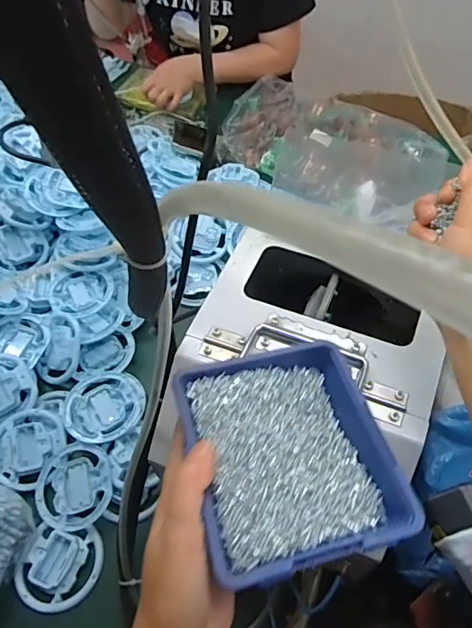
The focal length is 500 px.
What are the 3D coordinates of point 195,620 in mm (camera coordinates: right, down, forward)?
(-22, 161, 262)

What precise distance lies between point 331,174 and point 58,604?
0.77m

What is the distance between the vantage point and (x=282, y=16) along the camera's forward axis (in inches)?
43.13

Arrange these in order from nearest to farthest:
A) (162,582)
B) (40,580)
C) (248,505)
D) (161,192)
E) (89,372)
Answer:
1. (162,582)
2. (248,505)
3. (40,580)
4. (89,372)
5. (161,192)

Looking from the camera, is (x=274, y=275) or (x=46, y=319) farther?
(x=46, y=319)

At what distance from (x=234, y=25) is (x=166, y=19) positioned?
157mm

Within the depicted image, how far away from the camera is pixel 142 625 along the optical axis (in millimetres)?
264

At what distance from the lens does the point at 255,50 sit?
1.13 metres

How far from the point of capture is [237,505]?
0.946 feet

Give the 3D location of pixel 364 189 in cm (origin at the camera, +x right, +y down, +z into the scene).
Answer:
(13.4, -13.1, 52.1)

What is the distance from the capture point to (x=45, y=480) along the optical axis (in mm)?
656

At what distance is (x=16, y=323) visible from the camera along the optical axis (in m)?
0.78

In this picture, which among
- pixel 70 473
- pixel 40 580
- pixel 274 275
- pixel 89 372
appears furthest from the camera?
pixel 89 372

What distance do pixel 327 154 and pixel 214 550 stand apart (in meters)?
0.79

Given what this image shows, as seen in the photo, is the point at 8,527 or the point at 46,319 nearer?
the point at 8,527

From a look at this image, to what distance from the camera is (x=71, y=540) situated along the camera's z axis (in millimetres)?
612

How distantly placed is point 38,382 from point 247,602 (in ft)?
1.37

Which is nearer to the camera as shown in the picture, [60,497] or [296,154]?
[60,497]

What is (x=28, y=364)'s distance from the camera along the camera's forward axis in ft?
2.38

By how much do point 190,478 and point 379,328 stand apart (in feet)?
1.17

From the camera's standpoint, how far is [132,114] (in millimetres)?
1144

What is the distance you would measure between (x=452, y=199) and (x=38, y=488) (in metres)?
0.59

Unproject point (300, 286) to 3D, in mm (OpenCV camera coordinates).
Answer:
(69, -30, 538)
